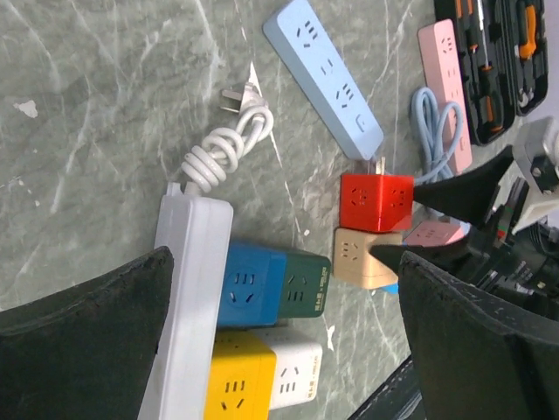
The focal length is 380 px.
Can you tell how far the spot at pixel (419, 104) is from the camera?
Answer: ~47.2 centimetres
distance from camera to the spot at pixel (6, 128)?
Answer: ~24.8 centimetres
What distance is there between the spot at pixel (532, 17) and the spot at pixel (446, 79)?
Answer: ~30.3 centimetres
